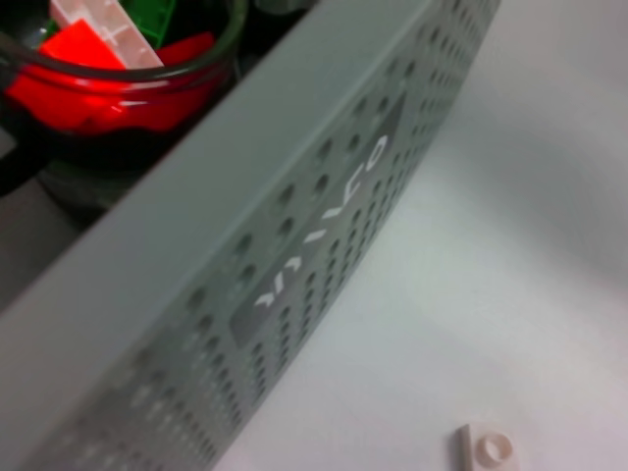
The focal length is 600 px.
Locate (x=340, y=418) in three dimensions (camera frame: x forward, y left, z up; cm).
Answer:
(20.0, -1.1, -6.0)

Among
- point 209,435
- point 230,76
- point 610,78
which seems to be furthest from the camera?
point 610,78

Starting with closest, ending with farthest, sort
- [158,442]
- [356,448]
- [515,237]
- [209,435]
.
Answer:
[158,442] → [209,435] → [356,448] → [515,237]

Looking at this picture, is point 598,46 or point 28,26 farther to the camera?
point 598,46

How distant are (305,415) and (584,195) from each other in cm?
14.1

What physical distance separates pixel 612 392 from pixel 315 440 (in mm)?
104

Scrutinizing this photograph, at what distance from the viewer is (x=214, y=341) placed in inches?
3.80

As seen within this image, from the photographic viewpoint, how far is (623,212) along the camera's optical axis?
239 millimetres

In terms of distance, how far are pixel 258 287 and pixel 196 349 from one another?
0.02 m

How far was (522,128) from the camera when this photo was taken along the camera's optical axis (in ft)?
0.83

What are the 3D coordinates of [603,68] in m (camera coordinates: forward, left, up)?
(0.271, -0.133, 0.077)

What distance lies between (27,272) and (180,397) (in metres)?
0.14

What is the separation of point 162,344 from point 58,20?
0.432 ft

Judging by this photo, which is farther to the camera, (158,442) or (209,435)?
(209,435)

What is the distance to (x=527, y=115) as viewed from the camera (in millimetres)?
257

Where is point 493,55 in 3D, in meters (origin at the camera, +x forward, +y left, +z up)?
(0.270, -0.083, 0.083)

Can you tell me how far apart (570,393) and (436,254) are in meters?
0.07

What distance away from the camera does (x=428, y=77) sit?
0.14m

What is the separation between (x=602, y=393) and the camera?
20.8 centimetres

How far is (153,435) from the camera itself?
0.327 feet

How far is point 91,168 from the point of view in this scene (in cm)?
16.8

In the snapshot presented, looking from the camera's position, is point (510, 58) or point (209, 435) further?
point (510, 58)

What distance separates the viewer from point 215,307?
8.6cm
